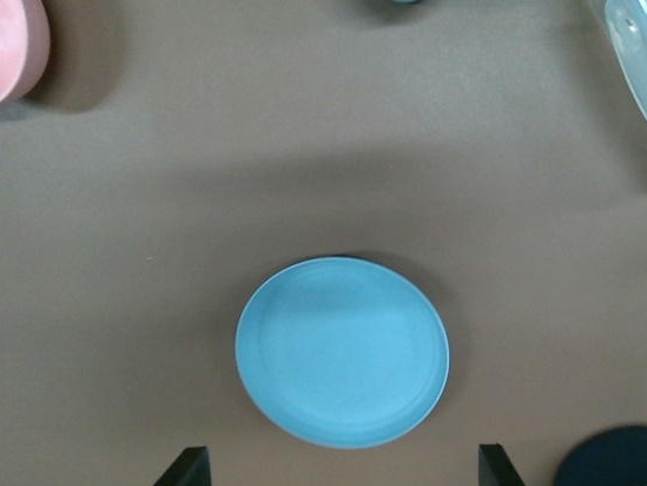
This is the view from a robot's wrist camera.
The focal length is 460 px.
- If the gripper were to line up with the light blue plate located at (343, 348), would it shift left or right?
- left
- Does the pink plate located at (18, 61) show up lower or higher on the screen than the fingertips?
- higher
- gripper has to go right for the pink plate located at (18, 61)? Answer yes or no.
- no
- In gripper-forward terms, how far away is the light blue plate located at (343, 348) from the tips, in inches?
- about 10.9 in
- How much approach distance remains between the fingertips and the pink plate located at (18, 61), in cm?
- about 23.0 cm
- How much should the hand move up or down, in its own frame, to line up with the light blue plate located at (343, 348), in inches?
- down: 1.3 in
